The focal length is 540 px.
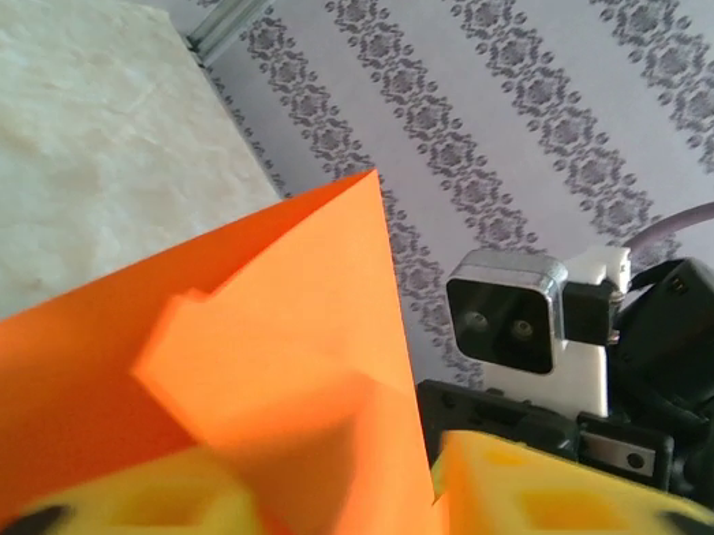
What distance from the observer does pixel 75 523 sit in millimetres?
61

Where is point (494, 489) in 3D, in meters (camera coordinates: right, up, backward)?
(0.018, -0.029, -0.070)

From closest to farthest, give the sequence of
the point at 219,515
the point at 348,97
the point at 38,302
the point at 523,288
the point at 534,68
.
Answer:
the point at 219,515 → the point at 523,288 → the point at 38,302 → the point at 534,68 → the point at 348,97

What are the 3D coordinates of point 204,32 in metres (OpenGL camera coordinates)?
(-0.221, 0.341, -0.769)

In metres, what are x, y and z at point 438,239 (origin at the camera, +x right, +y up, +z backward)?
(0.112, 0.038, -0.734)

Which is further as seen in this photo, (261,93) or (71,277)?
(261,93)

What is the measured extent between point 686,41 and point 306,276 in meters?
0.661

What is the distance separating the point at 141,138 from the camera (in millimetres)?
536

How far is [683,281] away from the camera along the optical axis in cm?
21.9

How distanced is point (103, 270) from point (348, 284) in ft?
1.188

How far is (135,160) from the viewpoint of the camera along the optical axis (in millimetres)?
514

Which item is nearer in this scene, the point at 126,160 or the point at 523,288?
the point at 523,288

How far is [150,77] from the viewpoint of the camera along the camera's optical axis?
60.7 centimetres

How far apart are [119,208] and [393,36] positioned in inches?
17.03

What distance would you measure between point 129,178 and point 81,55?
0.147 meters

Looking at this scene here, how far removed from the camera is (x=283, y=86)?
777 mm

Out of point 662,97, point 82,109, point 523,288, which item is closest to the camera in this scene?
point 523,288

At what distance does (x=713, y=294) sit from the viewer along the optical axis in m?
0.213

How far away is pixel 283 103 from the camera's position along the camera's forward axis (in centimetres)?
78.2

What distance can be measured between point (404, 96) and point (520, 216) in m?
0.221

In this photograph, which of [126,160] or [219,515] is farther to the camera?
[126,160]

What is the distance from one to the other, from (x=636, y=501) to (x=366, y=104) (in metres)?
0.716

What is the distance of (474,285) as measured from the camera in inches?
7.37
